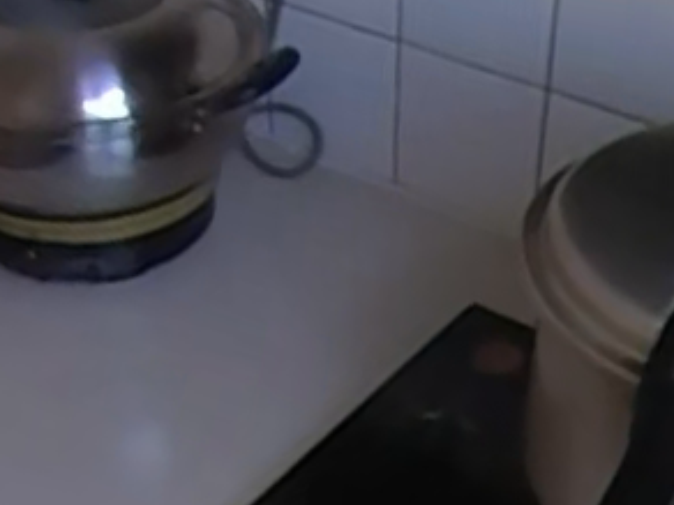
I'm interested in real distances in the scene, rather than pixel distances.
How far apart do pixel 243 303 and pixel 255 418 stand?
10.3 centimetres

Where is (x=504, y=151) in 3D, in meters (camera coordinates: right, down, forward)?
(0.144, -0.088, 1.155)

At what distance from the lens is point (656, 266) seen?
70.1 cm

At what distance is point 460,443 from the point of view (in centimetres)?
96.0

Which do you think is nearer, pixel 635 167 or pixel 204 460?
pixel 635 167

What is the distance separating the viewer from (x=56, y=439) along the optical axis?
111.1 cm

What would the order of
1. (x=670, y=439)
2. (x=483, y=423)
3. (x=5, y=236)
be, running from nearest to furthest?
(x=670, y=439)
(x=483, y=423)
(x=5, y=236)

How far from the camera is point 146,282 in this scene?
115.1 cm

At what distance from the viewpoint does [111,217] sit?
1.048 m

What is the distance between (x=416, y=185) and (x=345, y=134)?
0.081 metres

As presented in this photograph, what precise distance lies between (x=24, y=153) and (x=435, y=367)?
1.134ft

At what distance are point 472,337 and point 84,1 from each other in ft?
1.290

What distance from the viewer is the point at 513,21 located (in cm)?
107.3

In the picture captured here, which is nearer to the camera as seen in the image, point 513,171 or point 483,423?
point 483,423

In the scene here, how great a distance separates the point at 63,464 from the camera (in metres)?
1.107

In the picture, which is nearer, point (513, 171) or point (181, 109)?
point (181, 109)

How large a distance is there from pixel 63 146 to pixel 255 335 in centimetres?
24.6

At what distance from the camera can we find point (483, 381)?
100.0cm

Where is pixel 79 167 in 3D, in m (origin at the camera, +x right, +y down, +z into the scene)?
(-0.192, -0.064, 1.026)

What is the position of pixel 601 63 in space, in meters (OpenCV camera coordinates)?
(0.209, -0.150, 1.057)

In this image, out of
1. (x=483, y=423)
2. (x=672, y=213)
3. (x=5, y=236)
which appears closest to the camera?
(x=672, y=213)

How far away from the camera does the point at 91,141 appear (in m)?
1.026

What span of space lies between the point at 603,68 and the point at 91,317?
470 mm
